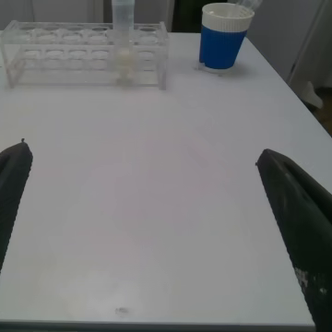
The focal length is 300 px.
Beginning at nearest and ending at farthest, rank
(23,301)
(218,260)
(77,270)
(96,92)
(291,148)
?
1. (23,301)
2. (77,270)
3. (218,260)
4. (291,148)
5. (96,92)

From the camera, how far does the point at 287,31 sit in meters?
1.532

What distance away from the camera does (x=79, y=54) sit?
1.439 ft

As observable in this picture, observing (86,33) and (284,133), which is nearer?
(284,133)

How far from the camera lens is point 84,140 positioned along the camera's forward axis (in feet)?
1.143

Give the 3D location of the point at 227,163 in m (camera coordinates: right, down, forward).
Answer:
(0.066, -0.002, 0.347)

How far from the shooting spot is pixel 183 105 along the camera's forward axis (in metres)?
0.430

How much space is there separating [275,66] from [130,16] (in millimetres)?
1409

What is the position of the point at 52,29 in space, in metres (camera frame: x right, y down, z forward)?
(-0.175, -0.209, 0.439)

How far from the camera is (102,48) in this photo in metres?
0.422

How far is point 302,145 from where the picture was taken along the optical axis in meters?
0.388

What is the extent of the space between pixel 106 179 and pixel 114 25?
0.239 m

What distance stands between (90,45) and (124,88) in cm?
7.8

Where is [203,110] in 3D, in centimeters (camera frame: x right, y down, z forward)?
(4.9, -7.7, 42.6)

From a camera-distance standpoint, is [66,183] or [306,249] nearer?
[306,249]

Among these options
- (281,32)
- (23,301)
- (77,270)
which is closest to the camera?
(23,301)

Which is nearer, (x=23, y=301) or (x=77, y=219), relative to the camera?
(x=23, y=301)

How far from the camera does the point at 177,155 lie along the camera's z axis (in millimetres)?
347

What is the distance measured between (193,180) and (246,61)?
1.098 ft

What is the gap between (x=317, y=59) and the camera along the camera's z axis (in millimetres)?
1702

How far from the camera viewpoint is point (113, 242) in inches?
9.94

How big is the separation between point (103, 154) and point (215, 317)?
0.197 metres

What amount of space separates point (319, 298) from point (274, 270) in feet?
0.579
